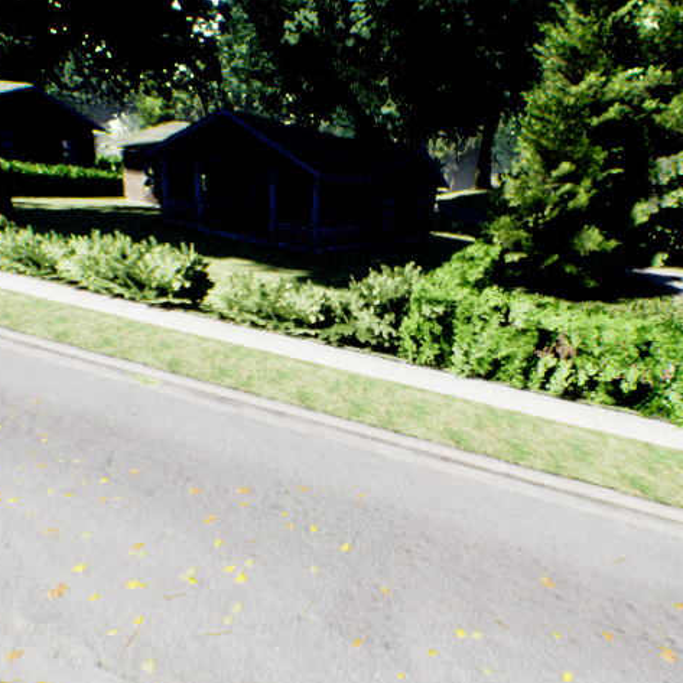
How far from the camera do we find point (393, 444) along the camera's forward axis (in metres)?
7.02

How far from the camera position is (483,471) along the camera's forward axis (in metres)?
6.51

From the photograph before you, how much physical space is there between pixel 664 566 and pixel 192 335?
30.5 feet

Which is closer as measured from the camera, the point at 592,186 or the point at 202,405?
the point at 202,405

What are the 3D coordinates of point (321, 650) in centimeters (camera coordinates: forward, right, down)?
(373, -17, 263)

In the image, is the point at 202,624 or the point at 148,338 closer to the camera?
the point at 202,624

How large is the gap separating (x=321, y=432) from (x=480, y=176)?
2615 inches

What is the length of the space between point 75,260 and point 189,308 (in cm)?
348

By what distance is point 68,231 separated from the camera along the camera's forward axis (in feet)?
71.1

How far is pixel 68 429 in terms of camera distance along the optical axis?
21.9ft

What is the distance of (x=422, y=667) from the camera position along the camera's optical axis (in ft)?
11.9

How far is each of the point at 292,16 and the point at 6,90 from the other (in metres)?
19.6

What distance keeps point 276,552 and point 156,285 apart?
911 cm

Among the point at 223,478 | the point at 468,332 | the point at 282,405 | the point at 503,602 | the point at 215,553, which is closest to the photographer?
the point at 503,602

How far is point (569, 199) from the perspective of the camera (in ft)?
59.1

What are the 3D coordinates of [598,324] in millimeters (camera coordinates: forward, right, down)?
(8454, 4849, -307)

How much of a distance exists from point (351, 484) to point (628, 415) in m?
6.07

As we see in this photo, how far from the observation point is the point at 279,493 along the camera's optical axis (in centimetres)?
568

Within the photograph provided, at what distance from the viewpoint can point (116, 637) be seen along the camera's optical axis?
3.74 metres

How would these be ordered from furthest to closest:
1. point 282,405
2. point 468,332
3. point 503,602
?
1. point 468,332
2. point 282,405
3. point 503,602

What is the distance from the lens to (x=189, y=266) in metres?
12.3

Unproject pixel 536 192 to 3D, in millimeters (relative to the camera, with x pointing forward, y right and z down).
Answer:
(17566, 7407, -5552)
